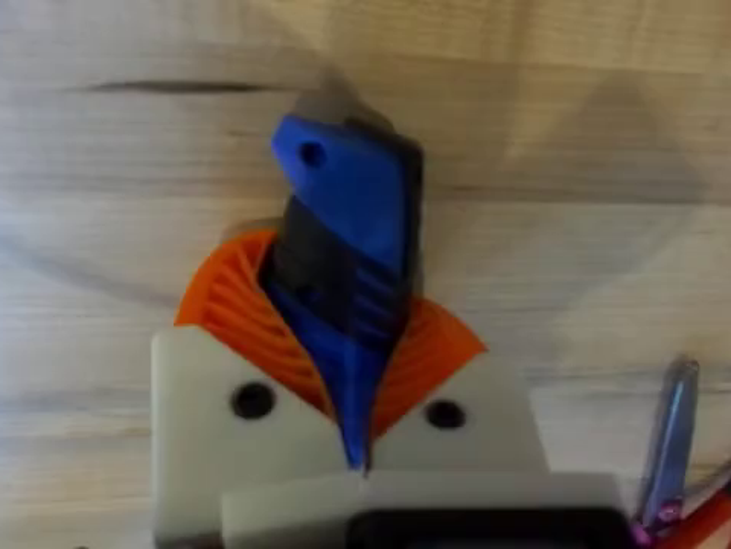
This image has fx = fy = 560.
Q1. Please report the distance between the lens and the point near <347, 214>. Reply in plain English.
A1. I'd say 6.8 in.

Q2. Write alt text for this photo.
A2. A wrist-camera view of a gripper with orange ridged fingers around a blue and black object above a wooden surface.

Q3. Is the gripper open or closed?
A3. It is closed around an object, with its fingers pressed against both sides.

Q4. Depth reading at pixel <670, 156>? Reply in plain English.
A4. That's 8.0 in.

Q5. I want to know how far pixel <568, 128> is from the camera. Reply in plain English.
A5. Estimated at 7.5 in.

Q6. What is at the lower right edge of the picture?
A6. It looks like a pair of scissors, partly cut off by the edge of the photo.

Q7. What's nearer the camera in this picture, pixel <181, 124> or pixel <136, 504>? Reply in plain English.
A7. That would be pixel <181, 124>.

